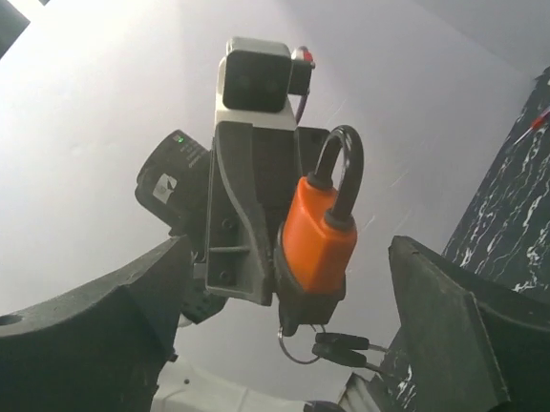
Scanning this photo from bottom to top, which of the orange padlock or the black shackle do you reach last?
The black shackle
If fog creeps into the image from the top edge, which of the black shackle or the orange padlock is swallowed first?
The black shackle
